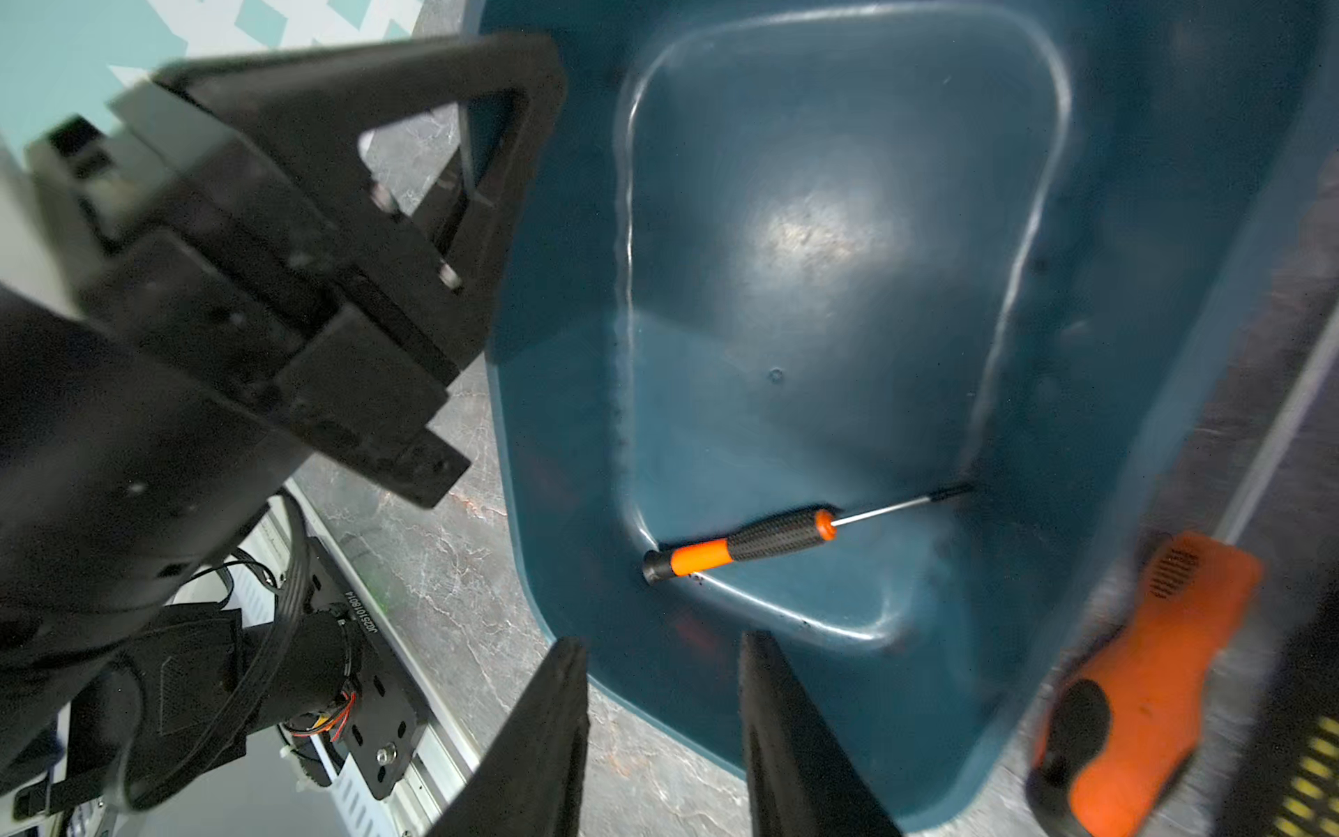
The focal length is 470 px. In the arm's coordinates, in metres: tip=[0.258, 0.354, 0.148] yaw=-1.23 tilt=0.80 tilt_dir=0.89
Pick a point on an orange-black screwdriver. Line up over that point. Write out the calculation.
Orange-black screwdriver: pixel (747, 539)
Where the gripper would land: (797, 585)
Error right in the picture ≈ -0.017 m
Error up in the picture ≈ 0.018 m
Picture right, in the arm's axes = (cos(yaw), sin(yaw)) = (cos(-1.23), sin(-1.23)) = (0.334, -0.942)
Picture up, in the arm's axes = (-sin(yaw), cos(yaw)) = (0.942, 0.334)
Move = error right × picture right + error up × picture up = -0.017 × (0.334, -0.942) + 0.018 × (0.942, 0.334) = (0.011, 0.022) m
New position = tip + move = (0.258, 0.354) + (0.011, 0.022) = (0.269, 0.376) m
Length of the move = √(0.011² + 0.022²) = 0.025 m
Lined up already (within 0.02 m)? 0.025 ≥ 0.02, so no
